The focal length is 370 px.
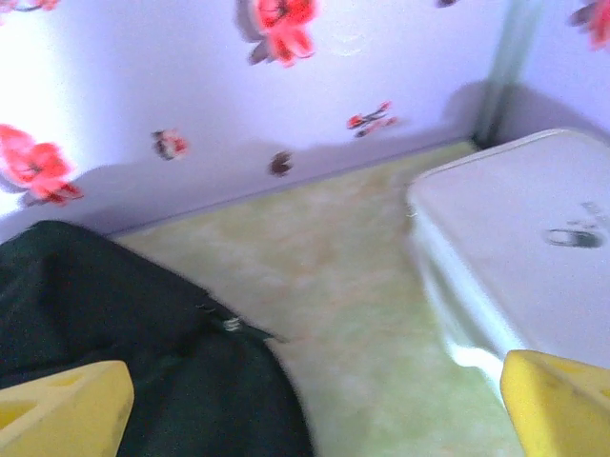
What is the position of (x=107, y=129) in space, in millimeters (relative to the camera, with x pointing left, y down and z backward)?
(228, -113, -418)

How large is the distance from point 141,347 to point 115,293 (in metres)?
0.061

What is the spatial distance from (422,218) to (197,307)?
0.221 m

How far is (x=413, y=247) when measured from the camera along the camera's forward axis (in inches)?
15.49

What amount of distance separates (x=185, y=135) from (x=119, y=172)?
0.318 feet

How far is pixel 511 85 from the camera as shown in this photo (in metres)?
0.495

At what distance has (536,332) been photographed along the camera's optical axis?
261 mm

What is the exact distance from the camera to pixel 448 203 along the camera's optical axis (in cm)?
34.5

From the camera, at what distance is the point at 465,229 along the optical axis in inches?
12.78

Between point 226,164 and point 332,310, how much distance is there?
0.241 meters

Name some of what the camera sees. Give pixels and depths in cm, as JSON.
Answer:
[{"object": "backpack", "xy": [114, 324], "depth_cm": 32.0}]

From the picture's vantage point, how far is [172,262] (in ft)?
1.505

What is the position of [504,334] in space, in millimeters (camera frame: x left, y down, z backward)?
(-146, 78, -272)

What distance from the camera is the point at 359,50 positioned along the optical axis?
43.3cm

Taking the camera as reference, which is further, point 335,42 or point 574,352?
point 335,42

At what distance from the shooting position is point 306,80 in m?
0.441

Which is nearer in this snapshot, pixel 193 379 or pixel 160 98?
pixel 193 379

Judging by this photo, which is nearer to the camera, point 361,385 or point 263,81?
point 361,385
